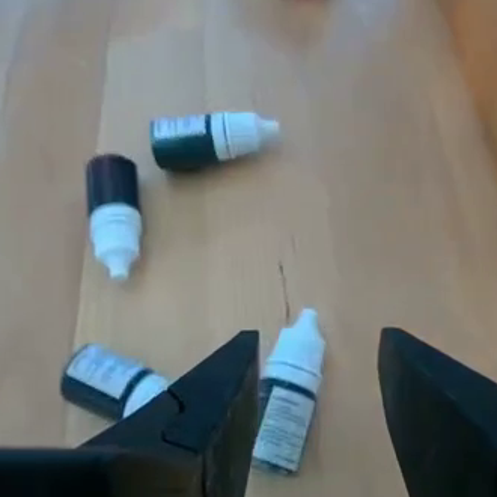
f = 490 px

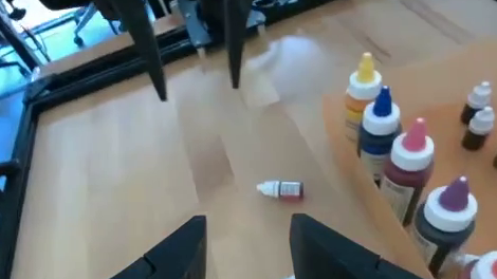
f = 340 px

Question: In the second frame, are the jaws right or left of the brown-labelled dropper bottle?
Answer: left

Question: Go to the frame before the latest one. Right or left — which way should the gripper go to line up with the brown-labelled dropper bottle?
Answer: left

